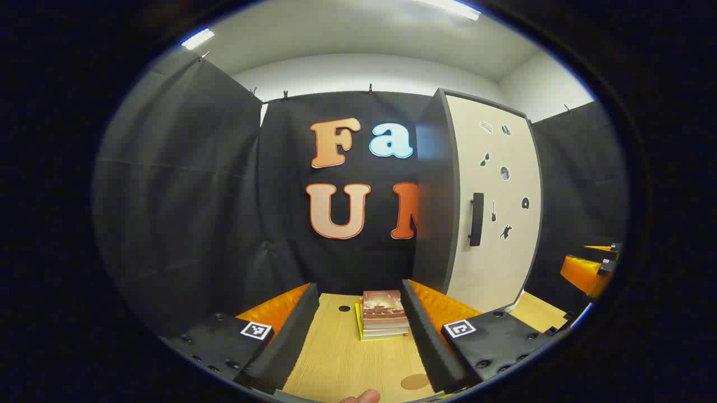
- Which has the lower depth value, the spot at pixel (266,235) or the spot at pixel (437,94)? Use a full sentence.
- Comparing how far the spot at pixel (266,235) and the spot at pixel (437,94) are from the camera, the nearer is the spot at pixel (437,94).
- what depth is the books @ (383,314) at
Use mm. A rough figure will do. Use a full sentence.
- The books @ (383,314) appears at a camera distance of 548 mm.
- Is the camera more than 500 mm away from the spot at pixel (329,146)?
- yes
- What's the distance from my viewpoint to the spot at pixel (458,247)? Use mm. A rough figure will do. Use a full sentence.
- Measured from the camera, the spot at pixel (458,247) is 404 mm away.
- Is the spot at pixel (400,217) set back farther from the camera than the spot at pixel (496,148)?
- yes
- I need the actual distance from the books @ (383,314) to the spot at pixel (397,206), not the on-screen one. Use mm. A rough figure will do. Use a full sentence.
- A straight line from the books @ (383,314) to the spot at pixel (397,206) would be 591 mm long.
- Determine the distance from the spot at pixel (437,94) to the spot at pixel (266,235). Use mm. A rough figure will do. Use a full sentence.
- From the spot at pixel (437,94) to the spot at pixel (266,235) it is 1077 mm.
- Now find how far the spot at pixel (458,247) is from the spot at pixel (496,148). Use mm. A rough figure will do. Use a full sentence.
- The distance from the spot at pixel (496,148) to the spot at pixel (458,247) is 347 mm.
